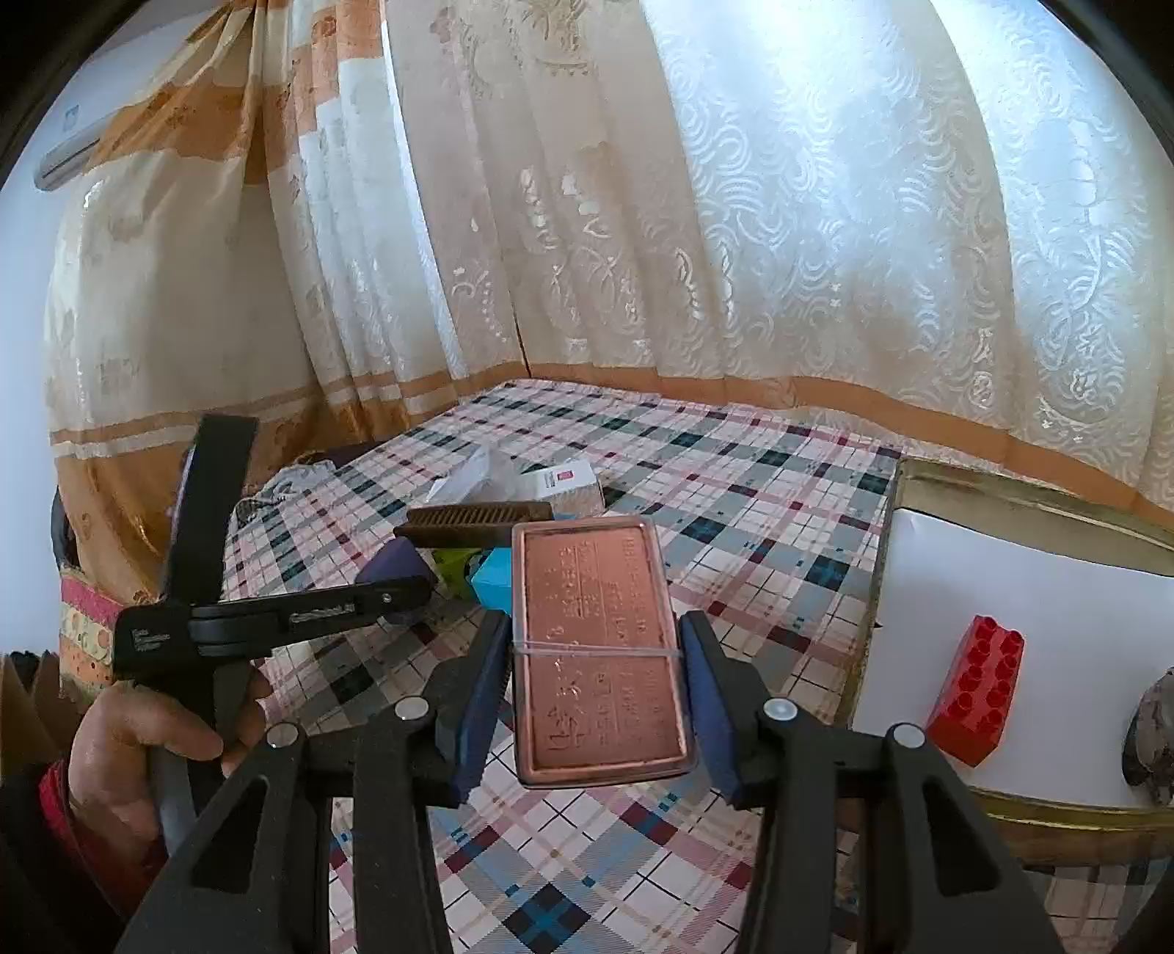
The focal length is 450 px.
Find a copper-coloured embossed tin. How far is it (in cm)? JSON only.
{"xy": [596, 660], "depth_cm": 10.6}
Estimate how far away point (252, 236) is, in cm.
77.3
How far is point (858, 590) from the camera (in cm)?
21.3
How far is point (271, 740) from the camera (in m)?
0.06
